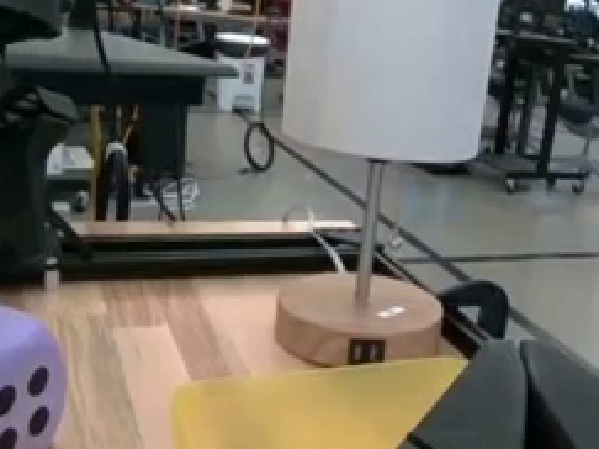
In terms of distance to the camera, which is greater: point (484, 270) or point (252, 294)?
point (484, 270)

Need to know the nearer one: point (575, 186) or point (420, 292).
point (420, 292)

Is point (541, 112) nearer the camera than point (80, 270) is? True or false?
false

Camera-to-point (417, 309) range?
~676 mm

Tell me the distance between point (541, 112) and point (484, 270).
~2478 mm

